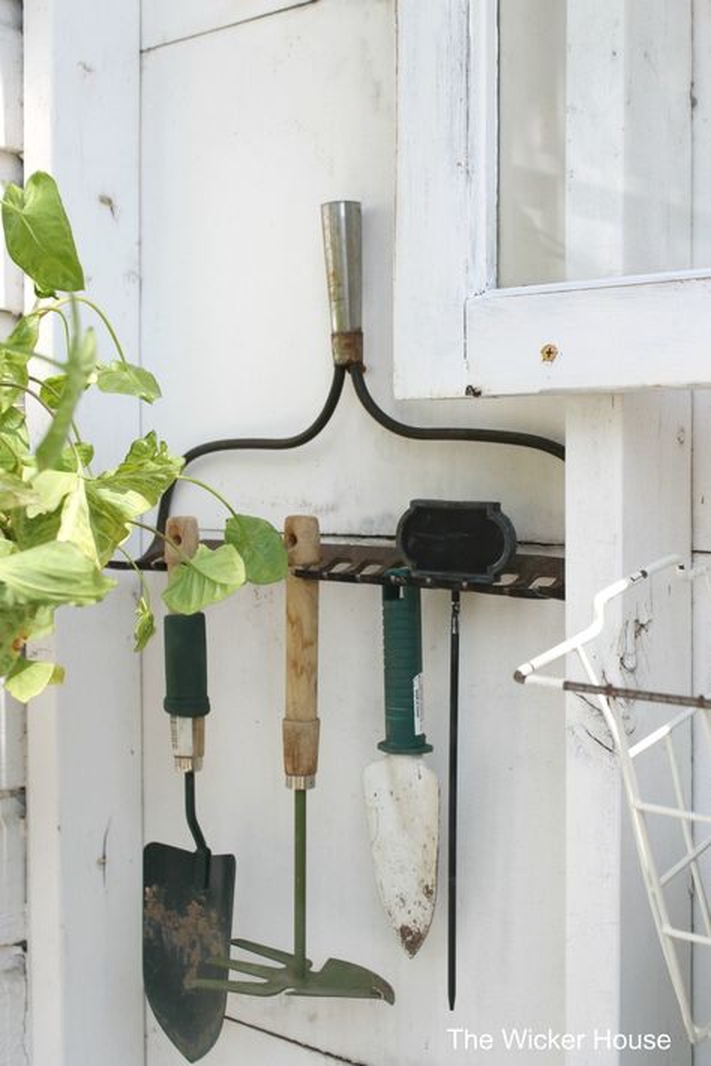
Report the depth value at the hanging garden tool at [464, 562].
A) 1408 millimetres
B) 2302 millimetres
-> A
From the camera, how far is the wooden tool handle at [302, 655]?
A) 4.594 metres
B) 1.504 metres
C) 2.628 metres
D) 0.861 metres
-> B
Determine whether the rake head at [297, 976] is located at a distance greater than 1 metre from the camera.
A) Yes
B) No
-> A
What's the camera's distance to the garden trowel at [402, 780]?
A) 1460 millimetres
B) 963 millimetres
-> A
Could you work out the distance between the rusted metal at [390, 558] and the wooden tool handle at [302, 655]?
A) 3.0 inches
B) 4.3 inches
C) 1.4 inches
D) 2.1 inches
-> B
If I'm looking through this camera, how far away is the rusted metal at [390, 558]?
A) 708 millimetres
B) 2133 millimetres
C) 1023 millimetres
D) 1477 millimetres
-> D
